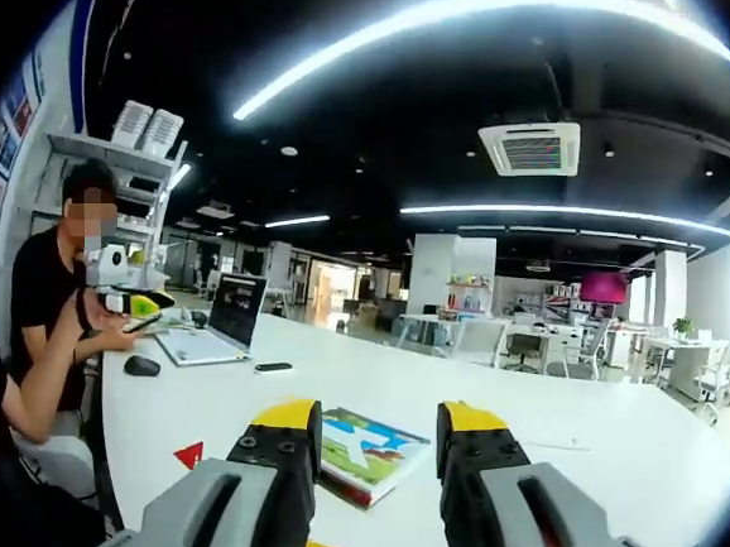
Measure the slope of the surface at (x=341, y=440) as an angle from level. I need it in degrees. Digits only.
1

